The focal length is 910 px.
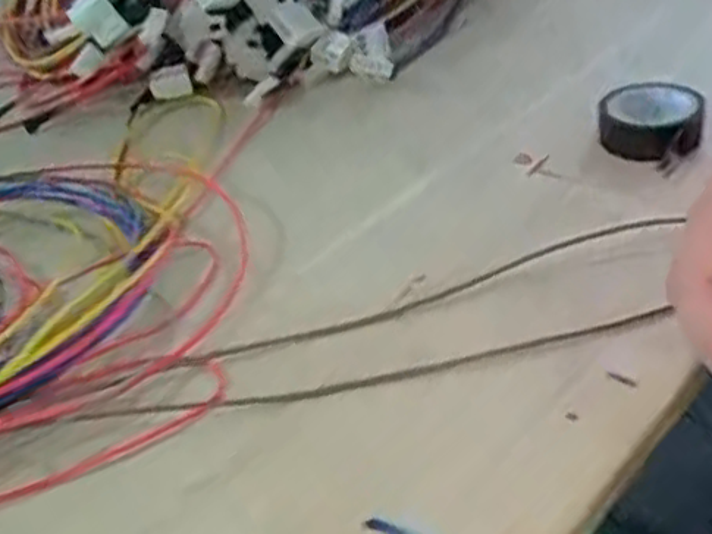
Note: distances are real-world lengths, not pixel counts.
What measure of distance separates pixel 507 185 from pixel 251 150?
15.6 centimetres

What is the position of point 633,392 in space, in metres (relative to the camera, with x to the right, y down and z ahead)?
(0.099, 0.045, 0.319)

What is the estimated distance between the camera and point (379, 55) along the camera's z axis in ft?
1.99

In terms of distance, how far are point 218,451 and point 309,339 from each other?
63mm

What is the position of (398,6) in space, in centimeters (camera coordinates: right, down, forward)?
(3.0, -18.2, 63.3)

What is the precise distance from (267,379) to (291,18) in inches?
11.88

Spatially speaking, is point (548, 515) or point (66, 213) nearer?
point (548, 515)

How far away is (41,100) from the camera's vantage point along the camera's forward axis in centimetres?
60.7

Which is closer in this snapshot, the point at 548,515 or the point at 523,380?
the point at 548,515

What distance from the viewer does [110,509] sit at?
313 mm

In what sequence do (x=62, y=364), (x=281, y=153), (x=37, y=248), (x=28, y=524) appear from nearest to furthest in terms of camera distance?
(x=28, y=524) → (x=62, y=364) → (x=37, y=248) → (x=281, y=153)

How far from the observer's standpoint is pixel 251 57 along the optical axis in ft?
1.98

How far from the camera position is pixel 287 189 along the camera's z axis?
1.555 ft

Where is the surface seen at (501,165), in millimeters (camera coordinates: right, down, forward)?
(76, -54, 476)

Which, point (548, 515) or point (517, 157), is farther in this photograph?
point (517, 157)

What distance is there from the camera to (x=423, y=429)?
0.32 m

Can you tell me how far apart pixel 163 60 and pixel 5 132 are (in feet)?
0.37

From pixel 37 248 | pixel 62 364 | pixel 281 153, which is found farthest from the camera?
pixel 281 153

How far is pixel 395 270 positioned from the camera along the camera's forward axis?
1.314 feet

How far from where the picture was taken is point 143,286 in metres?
0.40

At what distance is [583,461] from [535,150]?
0.737 feet

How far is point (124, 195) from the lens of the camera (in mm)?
494

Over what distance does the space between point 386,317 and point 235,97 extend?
0.27 meters
